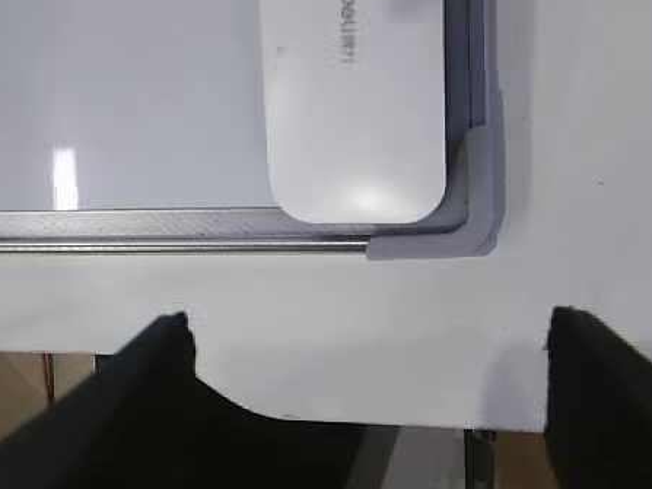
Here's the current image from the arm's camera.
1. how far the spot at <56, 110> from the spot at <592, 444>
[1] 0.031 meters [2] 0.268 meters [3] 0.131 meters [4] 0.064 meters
[2]
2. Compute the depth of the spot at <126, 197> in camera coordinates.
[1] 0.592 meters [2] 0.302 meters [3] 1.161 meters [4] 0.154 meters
[2]
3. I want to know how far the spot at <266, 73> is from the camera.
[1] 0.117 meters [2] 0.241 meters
[2]
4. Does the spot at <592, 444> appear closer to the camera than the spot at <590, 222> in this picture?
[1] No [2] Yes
[2]
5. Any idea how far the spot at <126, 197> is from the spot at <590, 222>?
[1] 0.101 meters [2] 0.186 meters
[2]
